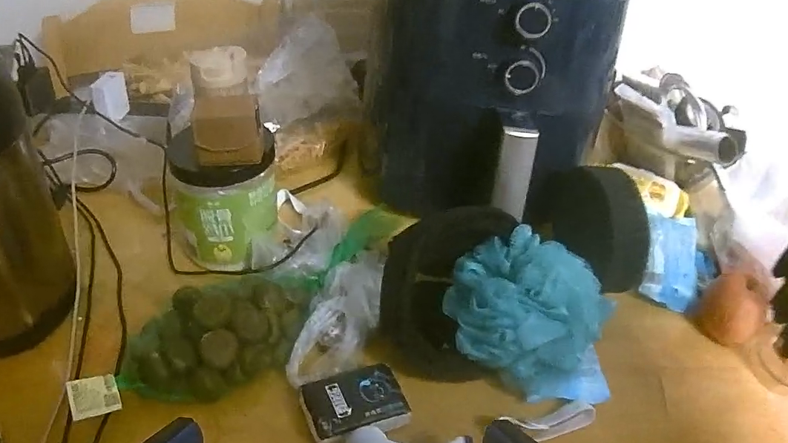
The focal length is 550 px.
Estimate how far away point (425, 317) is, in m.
0.44
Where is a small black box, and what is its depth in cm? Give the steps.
Location: (349, 401)
Opposite edges: (307, 419), (399, 390)
Apparent span = √((399 − 307)² + (419 − 390)²) = 96 px
True span ≈ 7.3 cm
Distance = focal length × true span / apparent span = 550 × 7.3 / 96 = 41.8 cm
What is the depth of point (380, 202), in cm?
59.7
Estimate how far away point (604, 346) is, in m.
0.48
